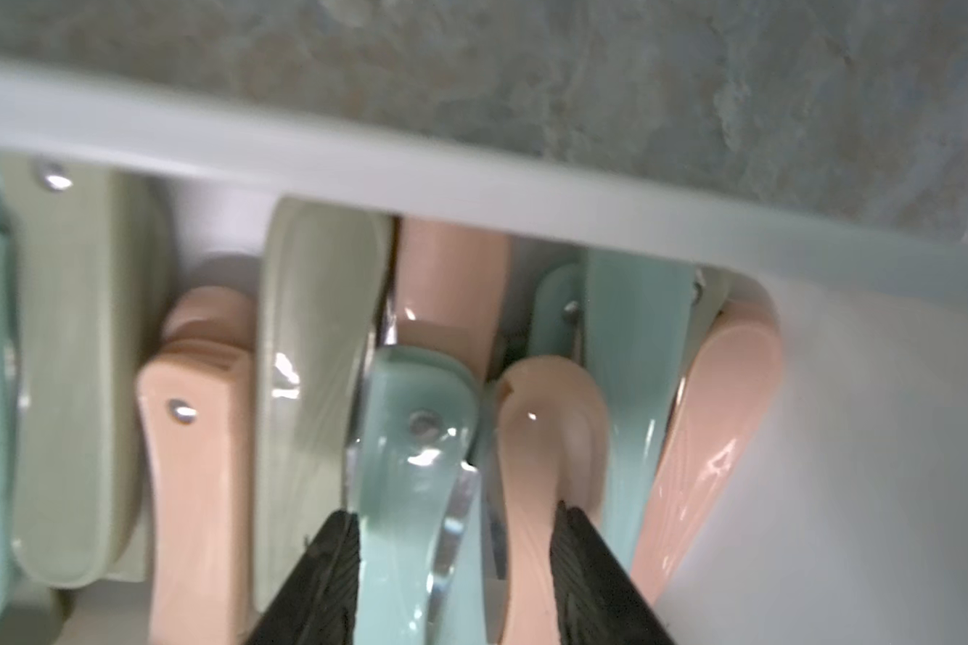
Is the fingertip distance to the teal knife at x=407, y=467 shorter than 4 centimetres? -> Yes
